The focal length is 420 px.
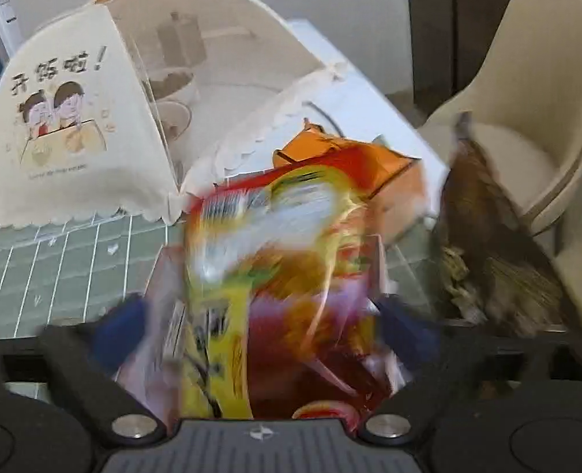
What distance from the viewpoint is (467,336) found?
0.09m

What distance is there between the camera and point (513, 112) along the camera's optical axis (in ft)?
3.45

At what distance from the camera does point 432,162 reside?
1.718 feet

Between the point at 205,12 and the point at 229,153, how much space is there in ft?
1.08

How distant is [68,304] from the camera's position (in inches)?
17.25

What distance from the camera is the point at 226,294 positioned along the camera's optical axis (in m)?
0.13

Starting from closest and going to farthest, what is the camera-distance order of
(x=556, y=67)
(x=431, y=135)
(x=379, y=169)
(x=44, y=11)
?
(x=379, y=169), (x=556, y=67), (x=431, y=135), (x=44, y=11)

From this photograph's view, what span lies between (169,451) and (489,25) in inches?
63.33

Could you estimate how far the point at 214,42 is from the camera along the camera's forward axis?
753mm

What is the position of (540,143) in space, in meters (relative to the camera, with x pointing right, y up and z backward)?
(0.676, 0.231, -0.999)

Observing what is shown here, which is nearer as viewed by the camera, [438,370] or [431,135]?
[438,370]

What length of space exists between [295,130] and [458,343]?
1.884 ft

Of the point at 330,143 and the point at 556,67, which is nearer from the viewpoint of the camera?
the point at 330,143

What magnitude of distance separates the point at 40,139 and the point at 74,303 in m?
0.27

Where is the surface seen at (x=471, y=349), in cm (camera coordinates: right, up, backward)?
(3.7, -2.4, -8.2)

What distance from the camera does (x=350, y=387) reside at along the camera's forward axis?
0.12m

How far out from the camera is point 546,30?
0.85 m

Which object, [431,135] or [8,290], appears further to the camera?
[431,135]

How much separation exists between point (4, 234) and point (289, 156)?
453mm

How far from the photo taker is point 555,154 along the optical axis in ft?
3.06

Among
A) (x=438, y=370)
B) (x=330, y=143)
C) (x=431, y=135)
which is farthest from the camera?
(x=431, y=135)

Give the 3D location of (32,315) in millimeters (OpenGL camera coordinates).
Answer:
(-298, -99, -432)

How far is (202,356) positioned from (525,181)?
40.88 inches
